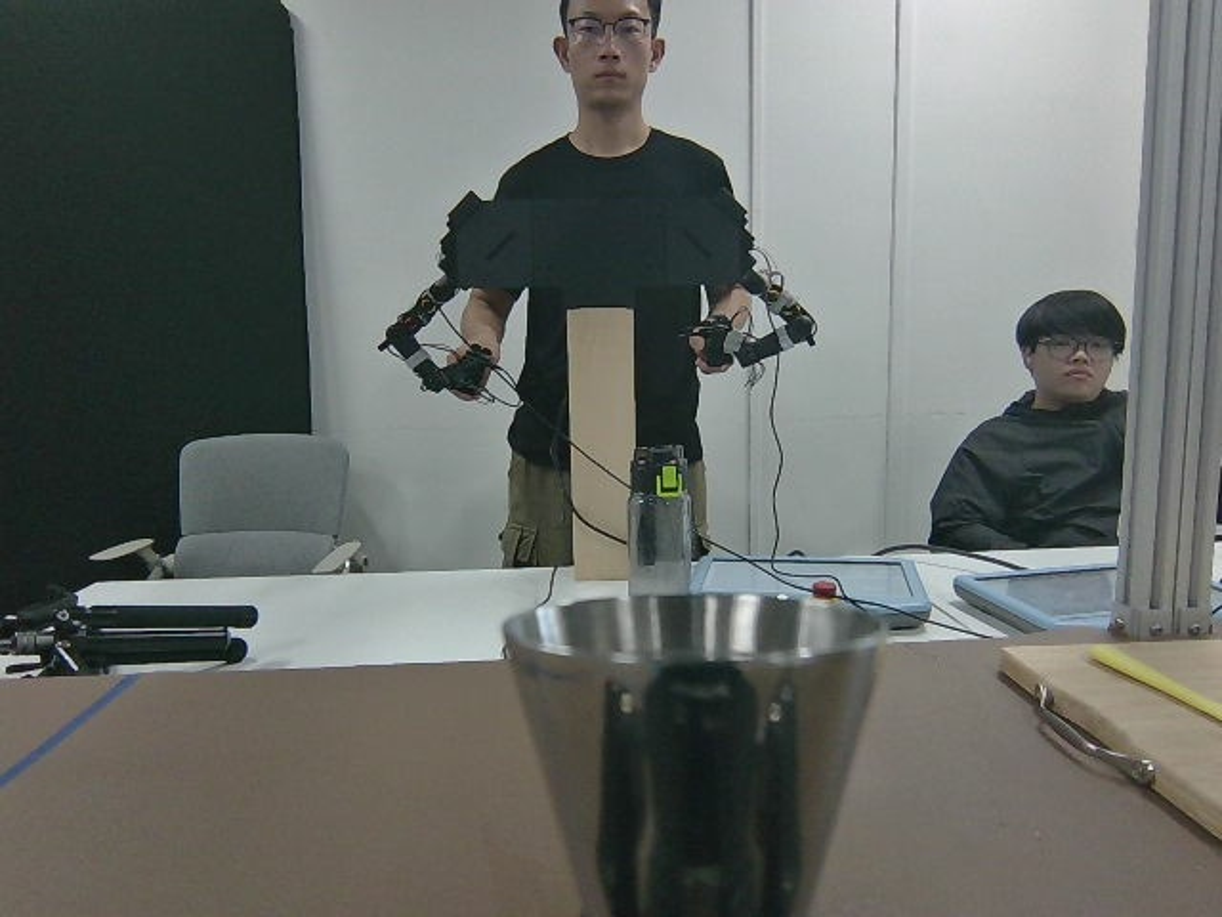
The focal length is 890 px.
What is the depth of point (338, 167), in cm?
246.0
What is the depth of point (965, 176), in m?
2.597
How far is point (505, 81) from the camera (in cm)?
246.5
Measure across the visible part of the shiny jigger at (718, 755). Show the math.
Physical size: about 9.0 cm
Edges: (539, 755), (850, 755)
Size in pixels = 850 - 539 = 311 px
